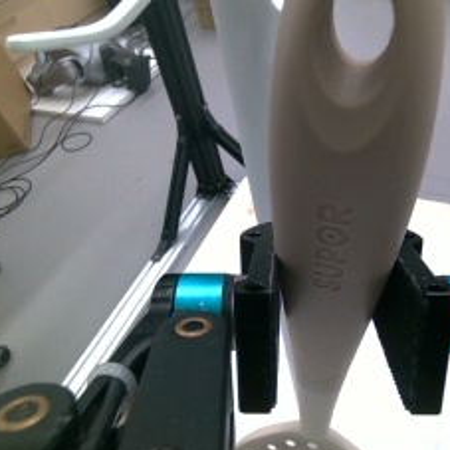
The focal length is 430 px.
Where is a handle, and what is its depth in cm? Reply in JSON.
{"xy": [353, 108], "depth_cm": 6.7}
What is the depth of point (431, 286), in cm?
8.1
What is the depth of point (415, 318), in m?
0.082
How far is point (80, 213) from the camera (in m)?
1.635
